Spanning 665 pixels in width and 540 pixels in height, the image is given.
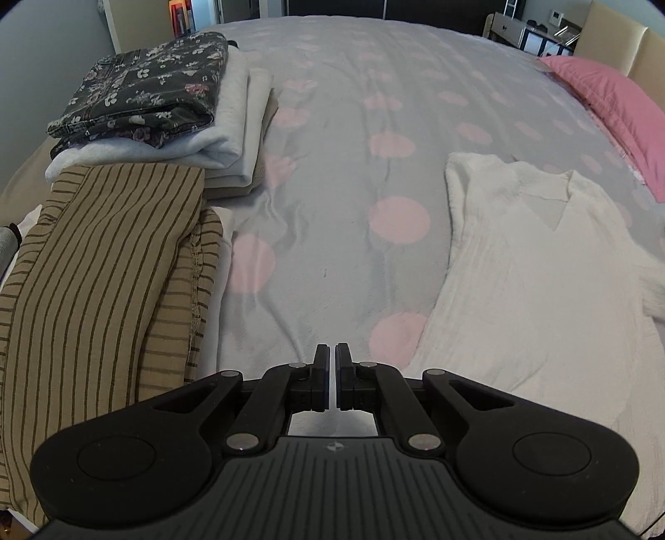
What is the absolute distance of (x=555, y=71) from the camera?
767 mm

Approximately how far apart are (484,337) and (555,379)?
0.322 feet

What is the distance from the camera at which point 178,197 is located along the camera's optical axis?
23.7cm

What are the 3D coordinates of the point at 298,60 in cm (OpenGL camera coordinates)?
(-8.9, 53.7, -63.1)

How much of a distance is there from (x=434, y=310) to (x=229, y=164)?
0.826ft

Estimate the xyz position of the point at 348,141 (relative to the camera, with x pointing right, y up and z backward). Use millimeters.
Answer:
(21, 200, -428)

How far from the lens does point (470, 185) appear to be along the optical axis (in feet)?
1.21

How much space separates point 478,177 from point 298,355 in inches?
12.73

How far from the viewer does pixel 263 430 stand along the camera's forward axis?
65 mm

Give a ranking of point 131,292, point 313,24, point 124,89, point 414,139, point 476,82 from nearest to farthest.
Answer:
point 131,292, point 124,89, point 414,139, point 476,82, point 313,24

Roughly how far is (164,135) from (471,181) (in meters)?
0.36

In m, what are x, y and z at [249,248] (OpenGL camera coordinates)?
(-0.088, 0.031, -0.315)

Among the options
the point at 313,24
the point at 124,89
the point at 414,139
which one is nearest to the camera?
the point at 124,89

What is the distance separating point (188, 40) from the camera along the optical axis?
1.076 feet

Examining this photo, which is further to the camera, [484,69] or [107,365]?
[484,69]

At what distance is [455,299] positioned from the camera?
289mm

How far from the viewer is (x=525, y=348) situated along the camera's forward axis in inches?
10.40

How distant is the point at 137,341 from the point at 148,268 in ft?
0.18

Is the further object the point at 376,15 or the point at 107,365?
the point at 376,15

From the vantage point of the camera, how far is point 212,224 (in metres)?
0.26

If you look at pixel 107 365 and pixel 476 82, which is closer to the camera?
pixel 107 365

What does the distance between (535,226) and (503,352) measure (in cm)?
20.4

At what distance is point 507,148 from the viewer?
0.46m
